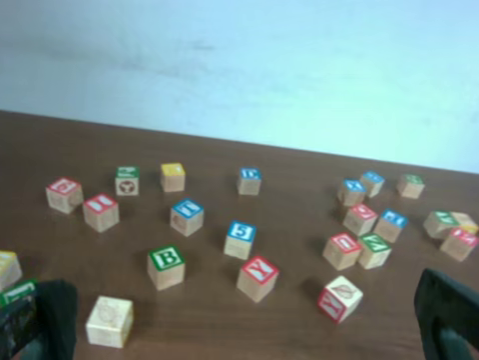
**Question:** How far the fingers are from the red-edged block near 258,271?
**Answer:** 10.1 inches.

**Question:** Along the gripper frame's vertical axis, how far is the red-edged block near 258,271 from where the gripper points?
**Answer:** Down 6.5 inches.

